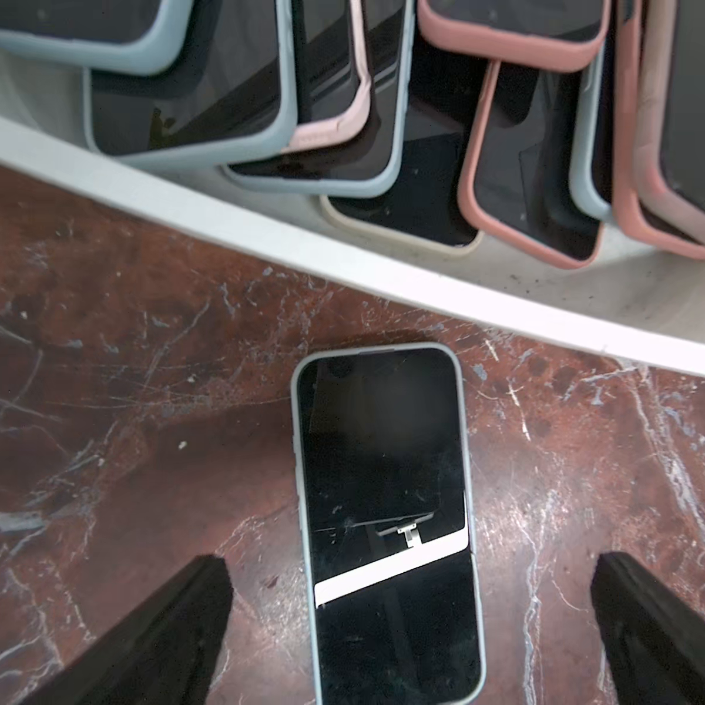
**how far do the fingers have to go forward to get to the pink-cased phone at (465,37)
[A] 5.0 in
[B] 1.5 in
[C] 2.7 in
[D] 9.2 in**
A

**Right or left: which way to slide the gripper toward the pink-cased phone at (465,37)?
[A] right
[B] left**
A

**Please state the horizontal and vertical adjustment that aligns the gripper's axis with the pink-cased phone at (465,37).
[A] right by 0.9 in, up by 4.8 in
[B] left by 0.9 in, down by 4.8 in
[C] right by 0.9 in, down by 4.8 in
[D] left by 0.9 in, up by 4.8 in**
A

